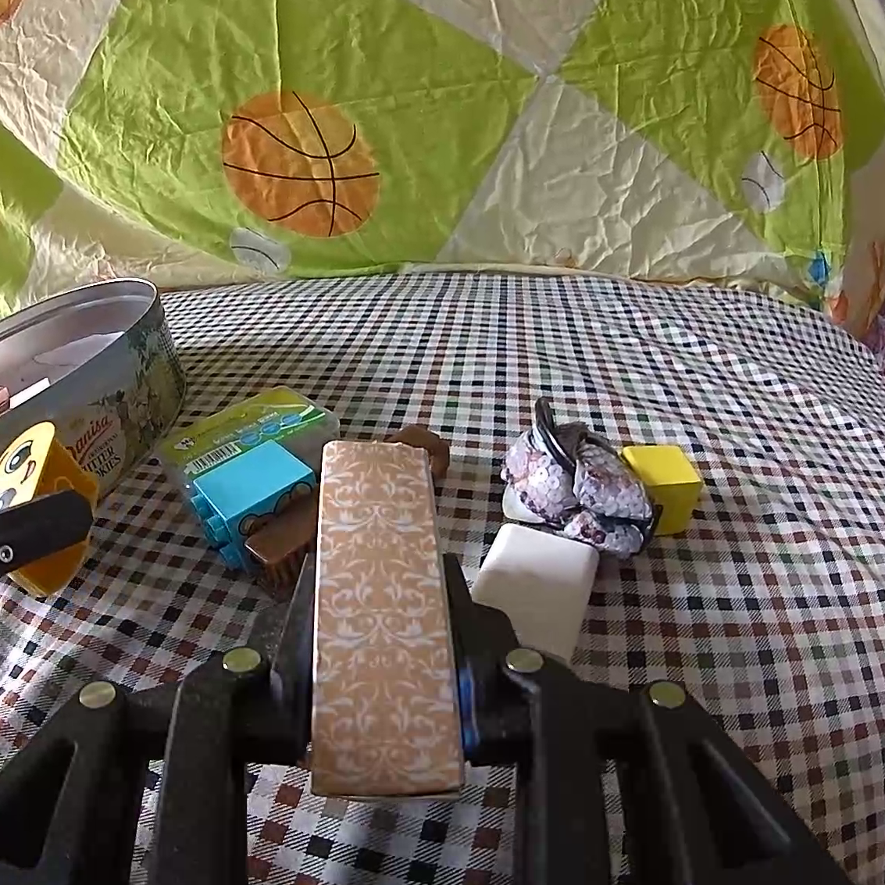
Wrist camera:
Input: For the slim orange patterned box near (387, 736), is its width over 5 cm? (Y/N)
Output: N
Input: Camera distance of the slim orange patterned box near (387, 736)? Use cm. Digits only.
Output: 6.8
